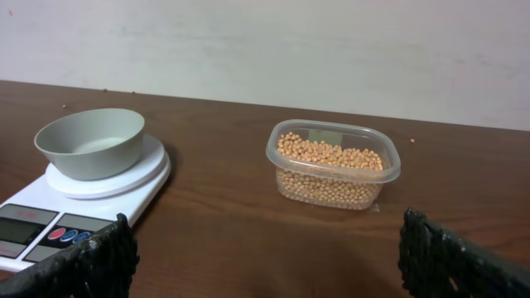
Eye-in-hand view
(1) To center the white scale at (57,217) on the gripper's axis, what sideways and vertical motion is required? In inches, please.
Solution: Move 8.7 inches left and 4.6 inches down.
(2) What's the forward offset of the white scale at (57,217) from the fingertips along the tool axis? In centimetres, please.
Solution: 15.5 centimetres in the pointing direction.
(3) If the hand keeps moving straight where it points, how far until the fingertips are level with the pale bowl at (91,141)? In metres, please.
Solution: Approx. 0.267 metres.
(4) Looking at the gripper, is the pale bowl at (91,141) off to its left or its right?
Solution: I'm going with left.
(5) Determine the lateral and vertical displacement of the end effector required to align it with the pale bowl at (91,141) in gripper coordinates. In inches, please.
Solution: Go 9.4 inches left and 3.0 inches down.
